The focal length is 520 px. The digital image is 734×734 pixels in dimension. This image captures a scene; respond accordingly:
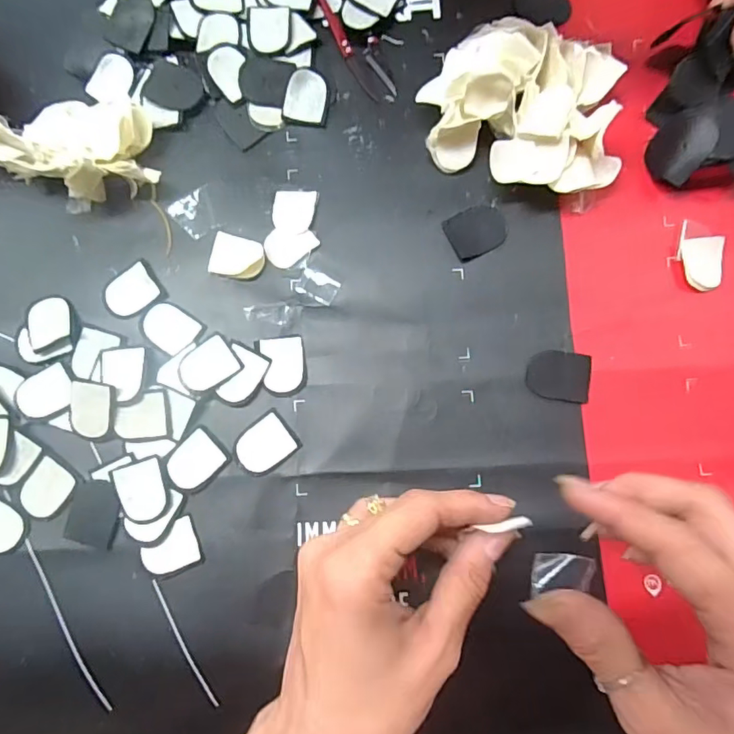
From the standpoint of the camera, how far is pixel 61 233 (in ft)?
1.028

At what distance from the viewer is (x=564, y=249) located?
304 mm

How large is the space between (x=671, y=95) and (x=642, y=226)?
0.083m

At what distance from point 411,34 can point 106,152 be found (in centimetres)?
20.0

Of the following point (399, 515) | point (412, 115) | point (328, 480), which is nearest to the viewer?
point (399, 515)

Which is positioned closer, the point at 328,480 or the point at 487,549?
the point at 487,549

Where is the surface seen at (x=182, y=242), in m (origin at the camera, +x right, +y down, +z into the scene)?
(-0.109, -0.074, 0.307)

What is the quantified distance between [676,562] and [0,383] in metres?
0.336

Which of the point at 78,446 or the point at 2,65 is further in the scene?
the point at 2,65

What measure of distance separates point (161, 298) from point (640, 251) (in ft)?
0.920

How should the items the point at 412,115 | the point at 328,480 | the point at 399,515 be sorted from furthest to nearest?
1. the point at 412,115
2. the point at 328,480
3. the point at 399,515

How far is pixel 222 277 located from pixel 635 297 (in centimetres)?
23.9

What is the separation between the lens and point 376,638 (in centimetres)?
18.9

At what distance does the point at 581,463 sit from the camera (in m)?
0.286

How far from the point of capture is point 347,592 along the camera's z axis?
7.30 inches

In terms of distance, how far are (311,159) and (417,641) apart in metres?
0.266

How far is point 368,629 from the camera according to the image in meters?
0.188

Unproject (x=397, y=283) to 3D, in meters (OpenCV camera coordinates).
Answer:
(0.018, -0.049, 0.304)

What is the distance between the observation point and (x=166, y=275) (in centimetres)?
30.5

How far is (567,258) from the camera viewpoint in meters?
0.304

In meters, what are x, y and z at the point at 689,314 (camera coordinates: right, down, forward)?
(0.183, -0.030, 0.299)

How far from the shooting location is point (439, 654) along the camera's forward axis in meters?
0.198

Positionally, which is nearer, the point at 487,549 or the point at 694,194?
the point at 487,549
